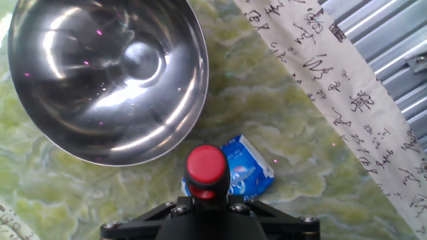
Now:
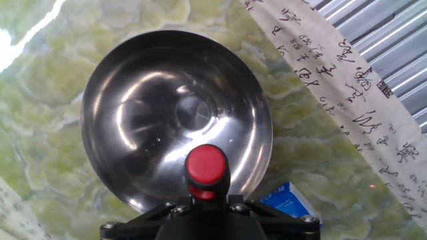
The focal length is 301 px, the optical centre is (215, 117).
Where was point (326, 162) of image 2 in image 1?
[279, 113]
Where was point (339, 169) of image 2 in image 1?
[292, 121]
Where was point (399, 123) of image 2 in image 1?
[353, 70]
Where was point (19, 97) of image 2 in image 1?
out of view
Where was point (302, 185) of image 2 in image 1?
[255, 138]
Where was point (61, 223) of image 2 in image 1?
[10, 182]
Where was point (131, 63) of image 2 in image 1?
out of view
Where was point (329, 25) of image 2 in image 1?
out of view
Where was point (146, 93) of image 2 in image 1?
[82, 30]
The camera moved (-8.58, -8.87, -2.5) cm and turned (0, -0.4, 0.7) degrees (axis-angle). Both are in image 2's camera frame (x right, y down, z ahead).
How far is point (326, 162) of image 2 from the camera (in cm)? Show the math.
In image 1: (279, 113)
Lens distortion: small
Without the rotation = (279, 113) rotated by (0, 0.4, -0.7) degrees = (281, 112)
Shift in y = 112 - 162 = -50 px
Pixels from centre = 112 - 117 = -5 px
Depth = (focal length × move down - pixels from centre × move ahead) / shift = (301 × (-8.87) - (-5) × (-2.5)) / (-50) = (-2669.87 - 12.5) / (-50) = -2682.37 / (-50) = 53.6 cm
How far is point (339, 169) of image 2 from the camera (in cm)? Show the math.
In image 1: (292, 121)
Lens distortion: small
Without the rotation = (292, 121) rotated by (0, 0.4, -0.7) degrees = (294, 120)
Shift in y = 120 - 169 = -49 px
Pixels from centre = 120 - 117 = 3 px
Depth = (focal length × move down - pixels from centre × move ahead) / shift = (301 × (-8.87) - 3 × (-2.5)) / (-49) = (-2669.87 - (-7.5)) / (-49) = -2662.37 / (-49) = 54.3 cm
